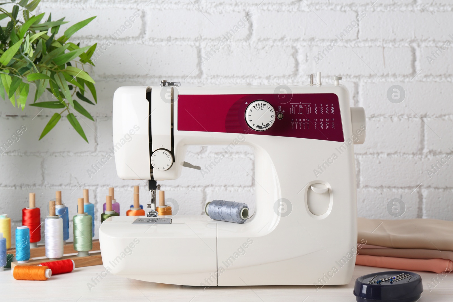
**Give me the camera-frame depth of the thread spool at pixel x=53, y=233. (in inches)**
33.4 in

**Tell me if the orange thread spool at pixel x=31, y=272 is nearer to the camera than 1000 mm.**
yes

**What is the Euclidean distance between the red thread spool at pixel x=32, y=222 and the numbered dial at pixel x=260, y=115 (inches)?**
16.3 in

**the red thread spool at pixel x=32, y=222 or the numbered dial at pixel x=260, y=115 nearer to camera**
the numbered dial

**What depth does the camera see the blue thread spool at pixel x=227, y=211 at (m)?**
0.805 m

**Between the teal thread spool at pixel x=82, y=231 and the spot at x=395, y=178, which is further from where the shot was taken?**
the spot at x=395, y=178

